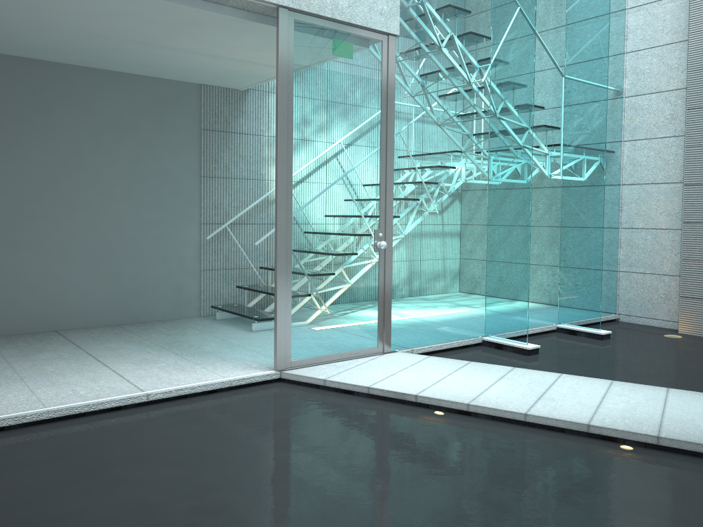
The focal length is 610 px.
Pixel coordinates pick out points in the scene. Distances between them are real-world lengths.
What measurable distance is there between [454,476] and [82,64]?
400 centimetres

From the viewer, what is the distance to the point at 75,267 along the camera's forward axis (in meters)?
4.64

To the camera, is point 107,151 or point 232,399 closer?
point 232,399

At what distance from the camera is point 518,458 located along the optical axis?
2394 mm

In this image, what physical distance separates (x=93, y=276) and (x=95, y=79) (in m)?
1.52

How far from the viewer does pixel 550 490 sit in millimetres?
2119

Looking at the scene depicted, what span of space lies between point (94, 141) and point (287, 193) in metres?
2.09

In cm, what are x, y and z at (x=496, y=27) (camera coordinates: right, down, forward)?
(105, -156, 443)

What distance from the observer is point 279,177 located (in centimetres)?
341

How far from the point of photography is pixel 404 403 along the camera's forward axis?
10.1 ft

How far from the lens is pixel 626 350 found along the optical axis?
14.5ft

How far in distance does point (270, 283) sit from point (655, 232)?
11.4 ft

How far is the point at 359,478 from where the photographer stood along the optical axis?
86.4 inches

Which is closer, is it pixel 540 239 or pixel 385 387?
pixel 385 387

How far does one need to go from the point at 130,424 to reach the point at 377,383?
1244 millimetres

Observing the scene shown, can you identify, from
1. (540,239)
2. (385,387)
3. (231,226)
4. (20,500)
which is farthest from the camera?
(231,226)

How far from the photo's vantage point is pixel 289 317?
3.50 m

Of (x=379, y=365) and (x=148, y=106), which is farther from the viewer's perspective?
(x=148, y=106)

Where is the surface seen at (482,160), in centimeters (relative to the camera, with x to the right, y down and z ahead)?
(96, -60, 446)

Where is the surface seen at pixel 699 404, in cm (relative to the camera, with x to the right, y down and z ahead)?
(168, 78, 293)

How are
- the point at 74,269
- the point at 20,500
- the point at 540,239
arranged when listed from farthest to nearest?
the point at 540,239 > the point at 74,269 > the point at 20,500

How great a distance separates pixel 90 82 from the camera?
4.66 metres

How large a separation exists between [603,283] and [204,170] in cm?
372
